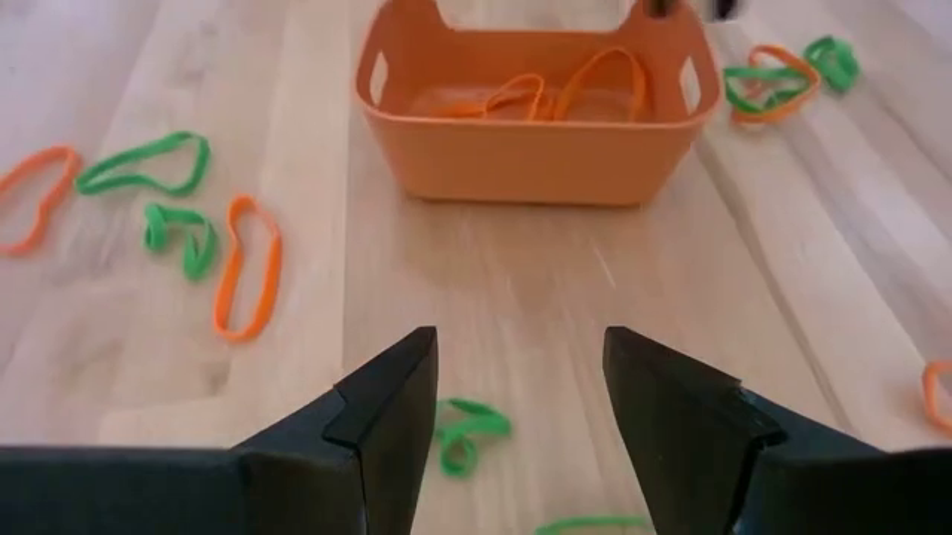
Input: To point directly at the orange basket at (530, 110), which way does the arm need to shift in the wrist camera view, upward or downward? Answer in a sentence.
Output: Pointing the TCP at the orange basket at (530, 110) means moving it in the image up.
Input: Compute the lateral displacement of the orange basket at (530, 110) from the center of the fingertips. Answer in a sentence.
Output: The TCP must translate sideways to align with the orange basket at (530, 110), by 0.7 in right.
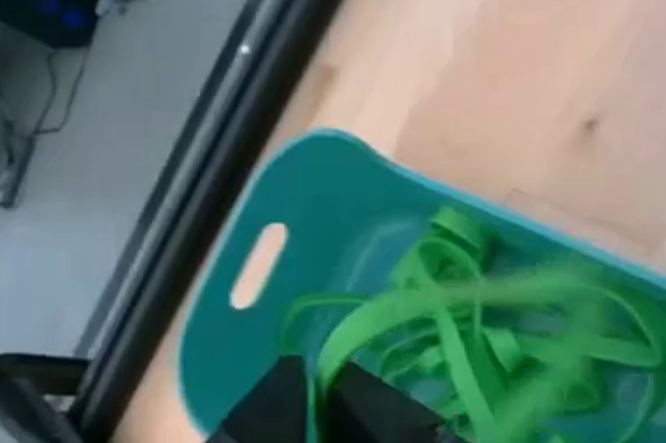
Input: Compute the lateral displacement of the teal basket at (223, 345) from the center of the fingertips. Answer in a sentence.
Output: The TCP must translate sideways to align with the teal basket at (223, 345), by 0.9 in left.
